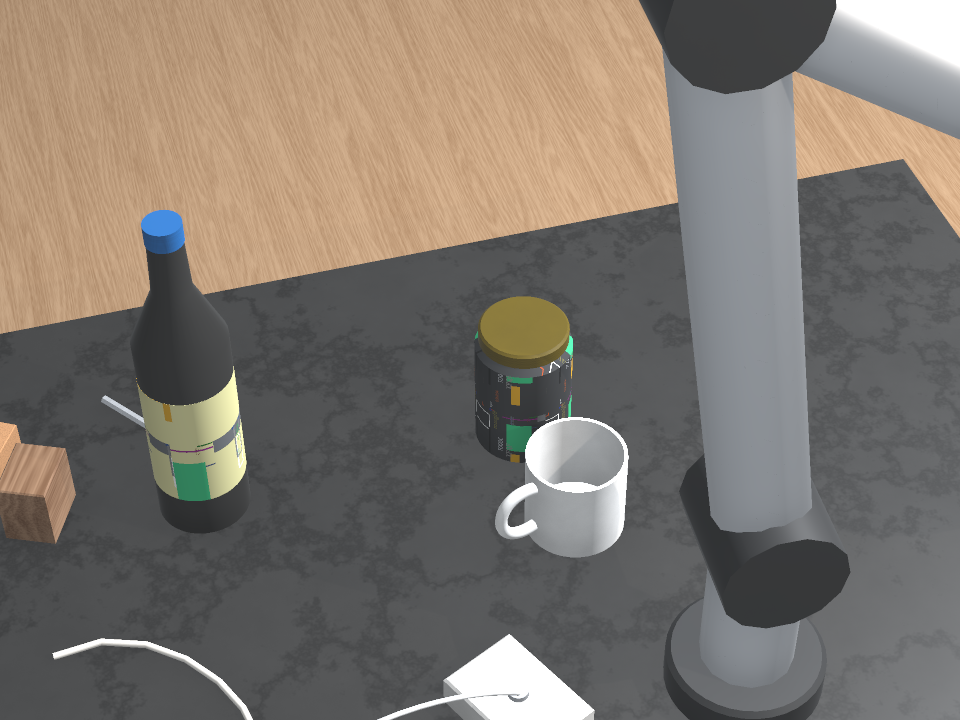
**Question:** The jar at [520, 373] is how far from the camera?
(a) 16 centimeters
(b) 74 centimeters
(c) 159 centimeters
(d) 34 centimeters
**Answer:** c

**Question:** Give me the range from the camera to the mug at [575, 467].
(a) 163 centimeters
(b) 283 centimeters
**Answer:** a

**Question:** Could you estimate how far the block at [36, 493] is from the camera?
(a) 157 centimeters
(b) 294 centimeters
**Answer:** a

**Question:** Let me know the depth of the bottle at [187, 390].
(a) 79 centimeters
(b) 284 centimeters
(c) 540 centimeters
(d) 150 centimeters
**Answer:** d

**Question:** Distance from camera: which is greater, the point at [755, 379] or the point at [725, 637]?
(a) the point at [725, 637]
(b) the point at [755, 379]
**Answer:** a

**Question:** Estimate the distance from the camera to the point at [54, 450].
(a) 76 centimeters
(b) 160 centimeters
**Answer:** b

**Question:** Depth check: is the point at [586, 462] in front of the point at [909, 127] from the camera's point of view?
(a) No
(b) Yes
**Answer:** b

